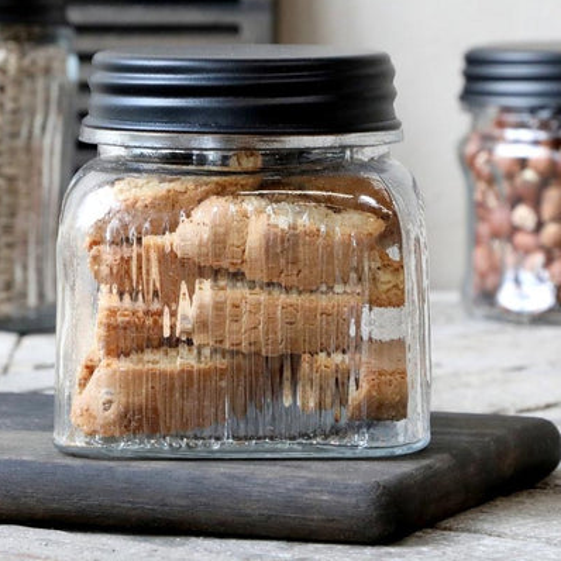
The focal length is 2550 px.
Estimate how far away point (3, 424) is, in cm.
86.7
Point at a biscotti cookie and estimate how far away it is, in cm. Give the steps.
Position in the image: (278, 241)
Edges: (176, 233), (368, 247)
Size in the image = √((368 − 176)² + (247 − 233)²) = 193 px
Actual size ≈ 6.1 cm
Distance = focal length × actual size / size in the image = 2550 × 6.1 / 193 = 80.6 cm
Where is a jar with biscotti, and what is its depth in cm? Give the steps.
Position in the image: (241, 260)
Edges: (241, 48), (241, 454)
Size in the image = 454 − 48 = 406 px
Actual size ≈ 12.9 cm
Distance = focal length × actual size / size in the image = 2550 × 12.9 / 406 = 81.0 cm
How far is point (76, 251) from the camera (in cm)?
83.8
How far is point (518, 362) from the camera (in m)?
1.136
